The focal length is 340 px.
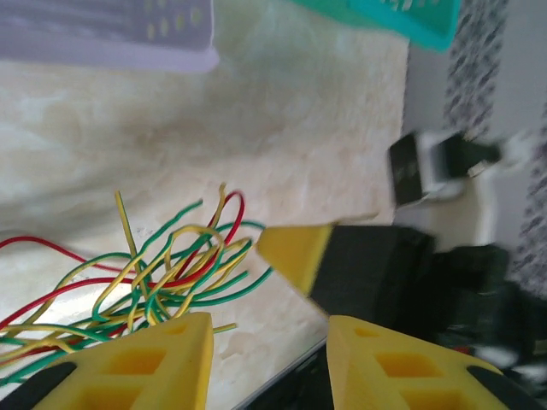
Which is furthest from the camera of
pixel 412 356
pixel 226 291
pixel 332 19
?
pixel 332 19

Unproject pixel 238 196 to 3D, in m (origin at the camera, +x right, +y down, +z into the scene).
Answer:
(-0.026, -0.011, 0.308)

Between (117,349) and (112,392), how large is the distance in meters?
0.01

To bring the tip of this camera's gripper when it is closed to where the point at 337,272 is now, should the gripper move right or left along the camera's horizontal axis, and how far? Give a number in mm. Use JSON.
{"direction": "right", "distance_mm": 31}

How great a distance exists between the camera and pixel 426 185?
7.11 inches

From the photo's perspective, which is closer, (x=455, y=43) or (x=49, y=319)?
(x=49, y=319)

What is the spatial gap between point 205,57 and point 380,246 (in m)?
0.12

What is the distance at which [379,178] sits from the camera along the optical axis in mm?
507

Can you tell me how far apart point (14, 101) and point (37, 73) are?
20 mm

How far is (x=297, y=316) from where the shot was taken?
0.41 meters

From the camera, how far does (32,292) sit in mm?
201

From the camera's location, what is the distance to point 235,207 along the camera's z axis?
1.012 feet

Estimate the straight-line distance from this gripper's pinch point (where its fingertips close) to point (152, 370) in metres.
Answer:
0.03

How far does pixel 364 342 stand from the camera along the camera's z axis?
0.241 ft

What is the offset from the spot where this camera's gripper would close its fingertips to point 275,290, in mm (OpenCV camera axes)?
(8, 57, 278)

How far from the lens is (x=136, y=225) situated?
0.794 feet

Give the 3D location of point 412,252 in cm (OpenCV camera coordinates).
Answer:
(6.9, 2.1, 16.0)

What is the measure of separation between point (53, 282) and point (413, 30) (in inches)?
12.83

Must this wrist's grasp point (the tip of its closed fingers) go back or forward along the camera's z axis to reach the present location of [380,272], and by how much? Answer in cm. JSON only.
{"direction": "forward", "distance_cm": 6.0}

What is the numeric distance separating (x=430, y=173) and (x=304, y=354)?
1.104 feet

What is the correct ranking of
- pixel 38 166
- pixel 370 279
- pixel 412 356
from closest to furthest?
pixel 412 356 → pixel 370 279 → pixel 38 166

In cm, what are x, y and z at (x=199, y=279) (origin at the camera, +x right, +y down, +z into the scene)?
(-3.6, 3.8, 17.9)

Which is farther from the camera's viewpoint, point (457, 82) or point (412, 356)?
point (457, 82)

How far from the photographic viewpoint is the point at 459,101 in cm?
53.9

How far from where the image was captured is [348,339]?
2.95 inches

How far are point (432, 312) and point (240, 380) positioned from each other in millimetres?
272
